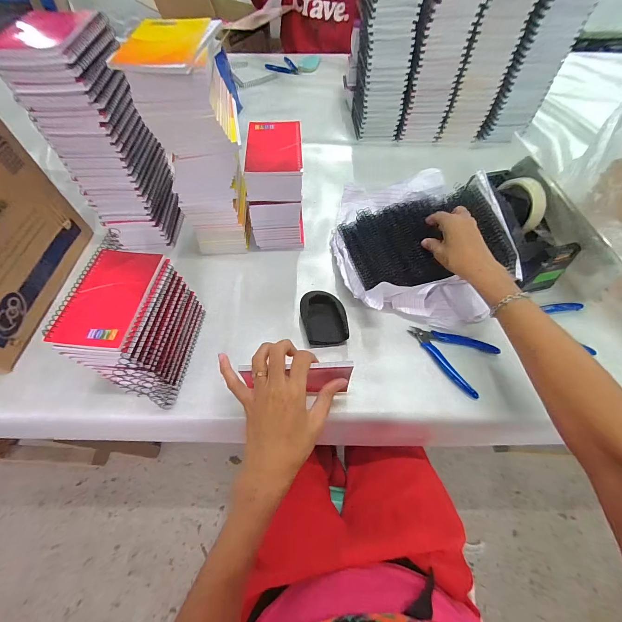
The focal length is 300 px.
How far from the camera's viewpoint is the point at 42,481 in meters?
0.942

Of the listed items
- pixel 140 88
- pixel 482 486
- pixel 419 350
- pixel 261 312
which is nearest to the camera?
pixel 140 88

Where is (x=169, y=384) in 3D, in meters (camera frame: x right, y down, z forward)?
(-0.177, 0.091, 0.374)

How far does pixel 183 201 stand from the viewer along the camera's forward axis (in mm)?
430

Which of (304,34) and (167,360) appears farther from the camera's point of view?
(304,34)

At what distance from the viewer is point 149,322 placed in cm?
33.5

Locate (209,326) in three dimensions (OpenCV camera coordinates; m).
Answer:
(-0.150, 0.023, 0.442)

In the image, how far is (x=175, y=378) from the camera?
0.387m

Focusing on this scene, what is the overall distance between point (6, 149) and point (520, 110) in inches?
36.14

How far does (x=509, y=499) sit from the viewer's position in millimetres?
960

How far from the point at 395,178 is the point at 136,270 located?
539 millimetres

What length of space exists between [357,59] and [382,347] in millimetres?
678

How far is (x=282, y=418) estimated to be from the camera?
0.964ft

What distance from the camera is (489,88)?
0.618m

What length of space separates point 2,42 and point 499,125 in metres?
0.843

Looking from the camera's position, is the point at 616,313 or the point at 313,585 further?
the point at 616,313

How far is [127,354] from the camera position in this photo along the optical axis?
305 millimetres

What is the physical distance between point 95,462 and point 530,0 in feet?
4.755

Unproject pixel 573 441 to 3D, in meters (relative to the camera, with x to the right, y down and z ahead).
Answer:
(0.248, 0.123, 0.282)

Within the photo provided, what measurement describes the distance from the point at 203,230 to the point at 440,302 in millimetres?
381

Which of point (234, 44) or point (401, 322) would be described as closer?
point (401, 322)

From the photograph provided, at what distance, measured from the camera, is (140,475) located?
99.0 centimetres

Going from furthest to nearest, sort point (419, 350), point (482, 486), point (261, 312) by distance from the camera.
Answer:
point (482, 486), point (261, 312), point (419, 350)
